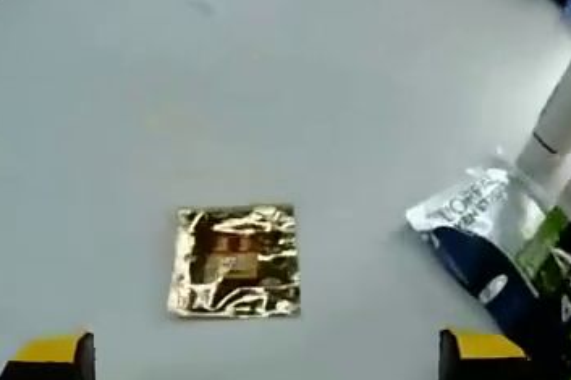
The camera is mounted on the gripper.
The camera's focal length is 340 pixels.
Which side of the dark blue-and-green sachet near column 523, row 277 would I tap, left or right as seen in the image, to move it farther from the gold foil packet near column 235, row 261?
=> left
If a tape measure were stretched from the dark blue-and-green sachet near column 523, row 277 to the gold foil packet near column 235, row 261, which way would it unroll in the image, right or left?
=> left
